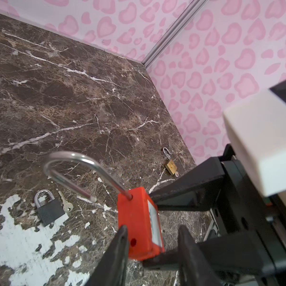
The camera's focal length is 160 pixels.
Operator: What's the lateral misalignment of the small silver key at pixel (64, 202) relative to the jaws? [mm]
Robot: Roughly 149mm to the left for the small silver key at pixel (64, 202).
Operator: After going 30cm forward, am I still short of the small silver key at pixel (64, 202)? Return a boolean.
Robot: false
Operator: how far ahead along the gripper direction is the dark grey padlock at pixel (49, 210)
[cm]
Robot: Roughly 12.0cm.
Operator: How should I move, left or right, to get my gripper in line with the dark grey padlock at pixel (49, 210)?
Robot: Left, as far as I can tell.
